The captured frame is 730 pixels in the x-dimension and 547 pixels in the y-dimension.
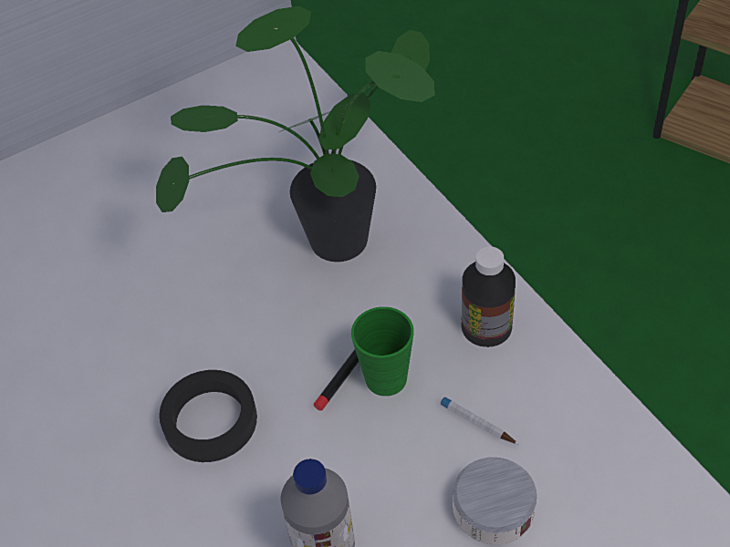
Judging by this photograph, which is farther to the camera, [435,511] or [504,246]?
[504,246]

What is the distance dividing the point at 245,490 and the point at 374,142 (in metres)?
0.536

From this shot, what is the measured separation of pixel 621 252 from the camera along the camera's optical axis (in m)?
2.199

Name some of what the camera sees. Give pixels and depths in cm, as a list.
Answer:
- can (494, 500): 111.1 cm
- cup (383, 340): 123.7 cm

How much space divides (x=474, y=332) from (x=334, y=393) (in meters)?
0.174

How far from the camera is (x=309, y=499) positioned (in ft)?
3.343

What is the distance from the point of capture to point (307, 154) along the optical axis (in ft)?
4.874

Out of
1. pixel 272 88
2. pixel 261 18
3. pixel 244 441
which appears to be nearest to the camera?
pixel 261 18

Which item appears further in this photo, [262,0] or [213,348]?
[262,0]

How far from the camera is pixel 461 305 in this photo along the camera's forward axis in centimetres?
131.1

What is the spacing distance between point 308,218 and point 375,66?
0.208 m

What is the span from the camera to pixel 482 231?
2.257 m

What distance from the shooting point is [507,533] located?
109.8 cm

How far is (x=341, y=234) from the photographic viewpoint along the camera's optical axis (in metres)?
1.310

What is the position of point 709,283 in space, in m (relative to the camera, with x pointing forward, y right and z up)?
(2.139, 0.668, -0.019)

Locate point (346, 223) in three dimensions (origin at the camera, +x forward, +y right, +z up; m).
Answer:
(1.292, -0.022, 0.058)

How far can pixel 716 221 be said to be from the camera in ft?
7.333

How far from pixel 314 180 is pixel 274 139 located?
27.3 cm
